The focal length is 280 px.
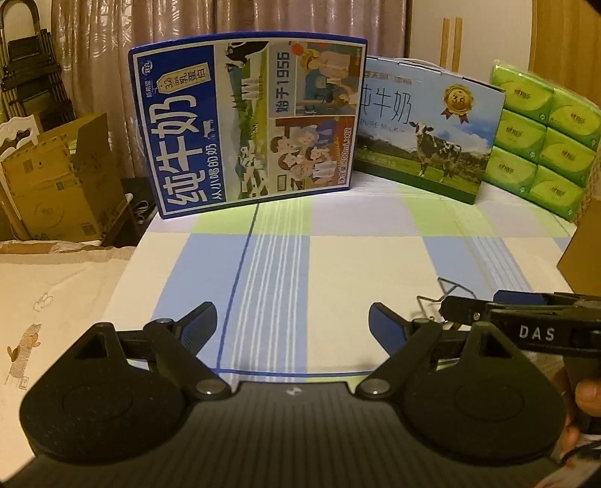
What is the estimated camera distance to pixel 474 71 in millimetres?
614

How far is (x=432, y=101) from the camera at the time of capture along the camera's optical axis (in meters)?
0.338

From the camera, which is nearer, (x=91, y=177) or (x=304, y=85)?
(x=304, y=85)

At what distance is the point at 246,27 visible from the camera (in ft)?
3.130

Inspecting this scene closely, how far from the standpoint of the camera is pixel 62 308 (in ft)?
1.724

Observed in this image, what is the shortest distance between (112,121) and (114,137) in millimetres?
99

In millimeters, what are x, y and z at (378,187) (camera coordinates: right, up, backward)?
(135, 81, -428)

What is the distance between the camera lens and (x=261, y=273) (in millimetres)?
285

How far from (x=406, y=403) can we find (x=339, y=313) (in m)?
0.200

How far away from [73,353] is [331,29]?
1.366m

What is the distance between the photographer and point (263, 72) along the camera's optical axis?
0.891 feet

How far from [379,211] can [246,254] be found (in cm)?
19.3

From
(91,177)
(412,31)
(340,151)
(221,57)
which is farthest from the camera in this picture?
(412,31)

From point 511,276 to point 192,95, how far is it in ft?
1.440

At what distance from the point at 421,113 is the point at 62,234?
1.110m

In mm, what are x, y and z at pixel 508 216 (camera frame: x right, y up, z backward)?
(373, 39, -381)

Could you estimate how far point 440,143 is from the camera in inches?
14.58

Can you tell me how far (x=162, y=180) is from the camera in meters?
0.315

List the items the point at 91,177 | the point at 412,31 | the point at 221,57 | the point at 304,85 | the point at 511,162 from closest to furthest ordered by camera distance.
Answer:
the point at 221,57 < the point at 304,85 < the point at 511,162 < the point at 91,177 < the point at 412,31

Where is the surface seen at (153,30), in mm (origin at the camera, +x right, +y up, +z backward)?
(-661, 980, -925)

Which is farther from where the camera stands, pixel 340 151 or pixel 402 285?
pixel 340 151

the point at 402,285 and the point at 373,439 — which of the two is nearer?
the point at 373,439

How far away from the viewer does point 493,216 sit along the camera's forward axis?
1.236 ft
